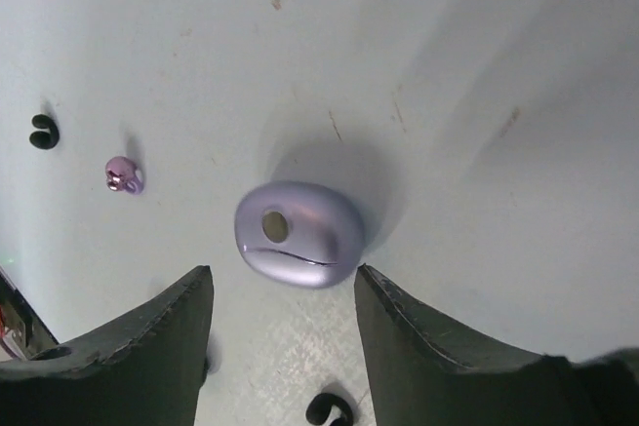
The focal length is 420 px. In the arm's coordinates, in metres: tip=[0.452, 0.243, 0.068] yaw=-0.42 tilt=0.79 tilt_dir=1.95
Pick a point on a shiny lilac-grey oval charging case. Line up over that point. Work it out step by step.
Shiny lilac-grey oval charging case: pixel (300, 228)
Going straight down, the gripper lands at: (322, 248)
Gap right in the image ≈ -0.010 m
Gap up in the image ≈ 0.006 m
Image right, in the arm's axes = (cos(yaw), sin(yaw)) = (cos(-0.42), sin(-0.42)) = (0.913, -0.408)
Image up, in the arm's axes = (-sin(yaw), cos(yaw)) = (0.408, 0.913)
Move = gap right × image right + gap up × image up = -0.010 × (0.913, -0.408) + 0.006 × (0.408, 0.913) = (-0.007, 0.010) m
Target = tip + move = (0.452, 0.243) + (-0.007, 0.010) = (0.445, 0.253) m
Distance to move = √((-0.007)² + 0.010²) = 0.012 m
Already lined up (within 0.02 m)? 0.012 < 0.02, so yes
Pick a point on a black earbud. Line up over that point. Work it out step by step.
Black earbud: pixel (326, 401)
Going straight down, the gripper lands at: (322, 248)
Gap right in the image ≈ -0.008 m
Gap up in the image ≈ -0.104 m
Image right, in the arm's axes = (cos(yaw), sin(yaw)) = (cos(-0.42), sin(-0.42)) = (0.913, -0.408)
Image up, in the arm's axes = (-sin(yaw), cos(yaw)) = (0.408, 0.913)
Move = gap right × image right + gap up × image up = -0.008 × (0.913, -0.408) + (-0.104) × (0.408, 0.913) = (-0.050, -0.092) m
Target = tip + move = (0.452, 0.243) + (-0.050, -0.092) = (0.402, 0.151) m
Distance to move = √((-0.050)² + (-0.092)²) = 0.105 m
Already lined up (within 0.02 m)? 0.105 ≥ 0.02, so no
